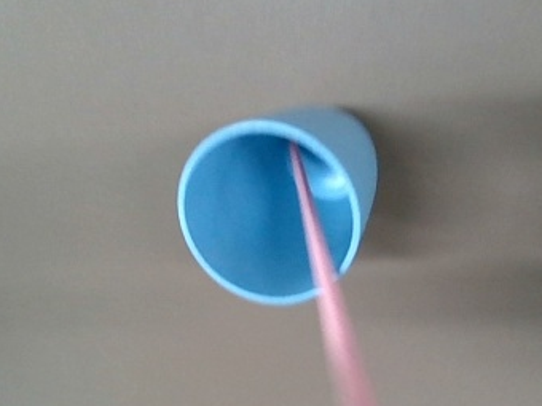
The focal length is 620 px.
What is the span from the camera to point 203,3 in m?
0.35

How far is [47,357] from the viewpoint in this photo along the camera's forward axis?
0.48 metres

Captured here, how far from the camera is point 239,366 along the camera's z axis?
419 mm

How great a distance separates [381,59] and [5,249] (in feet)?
0.99

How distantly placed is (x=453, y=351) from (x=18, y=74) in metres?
0.32

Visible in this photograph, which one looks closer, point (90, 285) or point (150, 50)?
point (150, 50)

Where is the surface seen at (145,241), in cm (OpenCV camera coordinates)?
(-8.2, 2.6, 41.2)

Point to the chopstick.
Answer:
[333, 316]

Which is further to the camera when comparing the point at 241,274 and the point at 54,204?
the point at 54,204

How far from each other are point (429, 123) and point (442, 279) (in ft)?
0.30

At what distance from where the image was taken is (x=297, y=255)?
12.51 inches

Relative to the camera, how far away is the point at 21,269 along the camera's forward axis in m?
0.46

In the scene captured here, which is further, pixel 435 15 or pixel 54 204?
pixel 54 204

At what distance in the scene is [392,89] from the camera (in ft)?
1.08

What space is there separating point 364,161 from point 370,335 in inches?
5.14

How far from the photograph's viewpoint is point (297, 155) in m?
0.34

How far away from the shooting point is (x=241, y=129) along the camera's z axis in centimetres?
26.8

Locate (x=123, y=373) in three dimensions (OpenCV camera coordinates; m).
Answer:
(-0.110, 0.128, 0.456)
